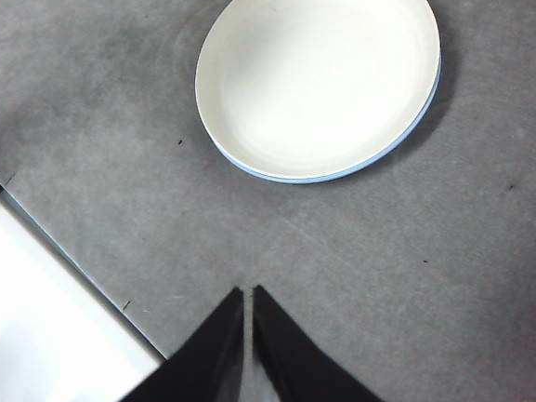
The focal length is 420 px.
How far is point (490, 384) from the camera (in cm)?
25.9
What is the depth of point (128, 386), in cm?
33.5
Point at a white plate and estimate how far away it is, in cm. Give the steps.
Position in the image: (318, 71)
Endpoints: (196, 80), (437, 80)
Apparent size = 437 − 196 = 241 px
True size ≈ 20.2 cm
Depth = focal length × true size / apparent size = 420 × 20.2 / 241 = 35.2 cm
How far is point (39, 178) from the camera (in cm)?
45.4
